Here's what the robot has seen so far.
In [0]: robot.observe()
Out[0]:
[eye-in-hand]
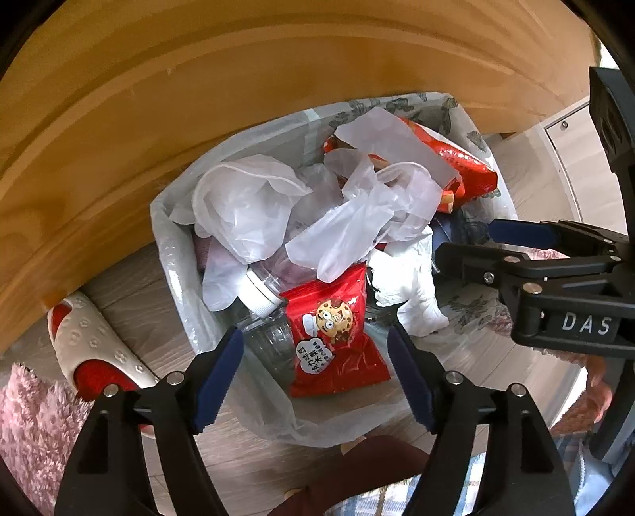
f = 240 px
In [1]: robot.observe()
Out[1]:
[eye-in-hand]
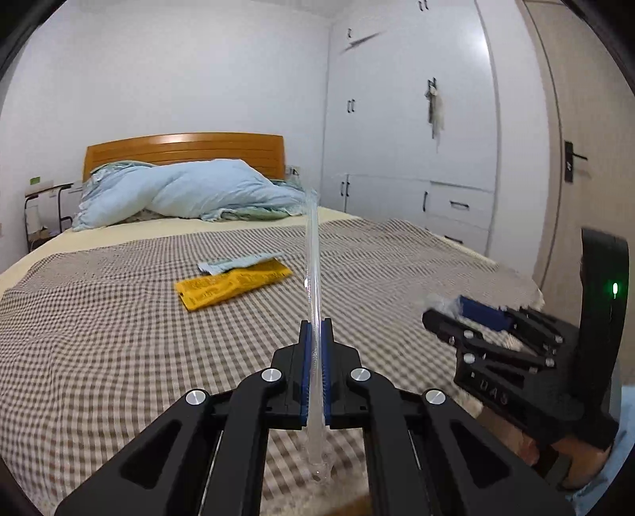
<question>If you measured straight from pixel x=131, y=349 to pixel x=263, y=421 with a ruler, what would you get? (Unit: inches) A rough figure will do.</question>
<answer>7 in</answer>
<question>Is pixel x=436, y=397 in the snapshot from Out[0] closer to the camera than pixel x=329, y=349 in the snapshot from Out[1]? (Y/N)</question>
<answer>Y</answer>
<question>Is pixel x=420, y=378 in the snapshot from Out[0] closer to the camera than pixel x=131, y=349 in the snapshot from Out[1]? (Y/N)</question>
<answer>Y</answer>
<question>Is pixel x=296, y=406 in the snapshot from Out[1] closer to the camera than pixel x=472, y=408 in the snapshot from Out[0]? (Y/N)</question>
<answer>N</answer>
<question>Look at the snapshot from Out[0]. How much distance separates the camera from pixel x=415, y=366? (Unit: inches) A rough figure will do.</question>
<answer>3 in</answer>
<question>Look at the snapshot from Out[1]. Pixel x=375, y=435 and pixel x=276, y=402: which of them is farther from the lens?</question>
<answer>pixel x=276, y=402</answer>
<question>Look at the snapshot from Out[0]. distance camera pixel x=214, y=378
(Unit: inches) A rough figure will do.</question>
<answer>3 in</answer>
